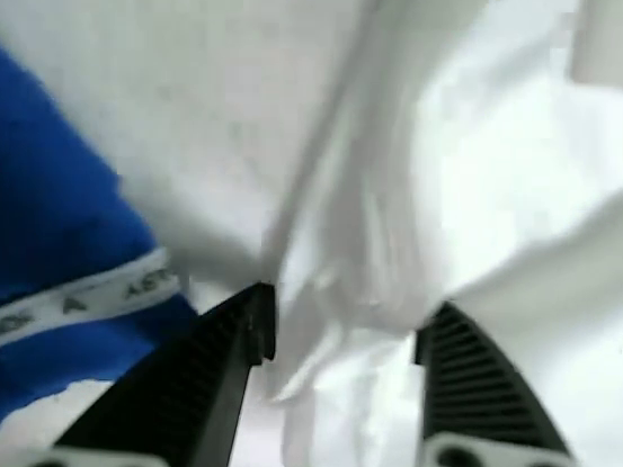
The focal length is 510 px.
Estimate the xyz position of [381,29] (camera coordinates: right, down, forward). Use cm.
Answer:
(1.4, -4.1, 10.2)

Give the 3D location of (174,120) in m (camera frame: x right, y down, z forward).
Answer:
(-0.031, -0.025, 0.113)

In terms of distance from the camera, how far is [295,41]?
0.102 m

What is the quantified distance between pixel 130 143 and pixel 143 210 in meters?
0.020

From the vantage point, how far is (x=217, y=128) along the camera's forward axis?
115mm

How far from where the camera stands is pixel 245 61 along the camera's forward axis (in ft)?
0.343

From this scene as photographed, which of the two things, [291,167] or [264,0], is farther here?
[291,167]

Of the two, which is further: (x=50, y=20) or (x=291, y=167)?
(x=291, y=167)

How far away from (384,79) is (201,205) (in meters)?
0.055

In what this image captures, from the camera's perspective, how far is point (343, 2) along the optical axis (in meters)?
0.098

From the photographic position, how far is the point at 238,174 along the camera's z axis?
12.3 cm

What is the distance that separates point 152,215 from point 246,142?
0.110 feet

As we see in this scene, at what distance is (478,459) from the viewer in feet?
0.252

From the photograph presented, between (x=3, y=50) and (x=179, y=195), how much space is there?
0.048 metres

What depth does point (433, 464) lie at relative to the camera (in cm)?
7.5

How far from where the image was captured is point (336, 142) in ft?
0.386

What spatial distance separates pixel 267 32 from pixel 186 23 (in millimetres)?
16

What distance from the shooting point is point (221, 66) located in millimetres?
105

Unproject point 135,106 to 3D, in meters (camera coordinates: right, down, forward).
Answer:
(-0.039, -0.028, 0.111)
